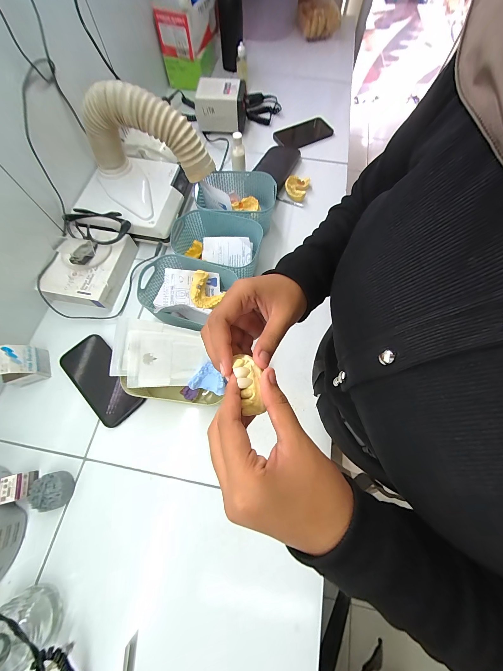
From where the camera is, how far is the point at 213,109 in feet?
2.114

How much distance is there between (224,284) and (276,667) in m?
0.625

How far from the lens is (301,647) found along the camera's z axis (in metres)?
0.387

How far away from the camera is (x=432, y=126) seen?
16.7 cm

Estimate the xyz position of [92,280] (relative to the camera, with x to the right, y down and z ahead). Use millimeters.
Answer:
(-309, -107, 472)

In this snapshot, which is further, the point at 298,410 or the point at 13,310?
the point at 13,310

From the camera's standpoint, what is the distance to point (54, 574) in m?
0.352

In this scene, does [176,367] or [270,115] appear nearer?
[176,367]

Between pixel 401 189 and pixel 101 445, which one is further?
pixel 101 445

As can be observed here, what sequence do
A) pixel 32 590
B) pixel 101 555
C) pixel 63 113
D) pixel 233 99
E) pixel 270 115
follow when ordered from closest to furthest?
pixel 32 590, pixel 101 555, pixel 63 113, pixel 233 99, pixel 270 115

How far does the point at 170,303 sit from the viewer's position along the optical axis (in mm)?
445

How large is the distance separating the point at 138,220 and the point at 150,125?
0.158 metres

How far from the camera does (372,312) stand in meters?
0.184

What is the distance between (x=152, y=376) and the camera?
0.387m

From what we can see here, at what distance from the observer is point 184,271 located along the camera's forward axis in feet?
1.442

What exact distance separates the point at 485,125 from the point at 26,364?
23.61 inches

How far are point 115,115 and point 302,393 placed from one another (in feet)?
1.922

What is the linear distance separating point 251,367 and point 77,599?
1.532 feet

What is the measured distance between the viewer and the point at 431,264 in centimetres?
15.6

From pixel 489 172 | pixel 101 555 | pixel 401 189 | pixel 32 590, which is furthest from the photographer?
pixel 101 555

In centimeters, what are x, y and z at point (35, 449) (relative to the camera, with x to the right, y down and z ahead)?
(-36.1, 19.0, 40.5)

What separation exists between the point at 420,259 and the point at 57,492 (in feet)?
1.786

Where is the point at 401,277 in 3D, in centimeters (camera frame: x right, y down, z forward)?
(10.4, -4.0, 16.8)
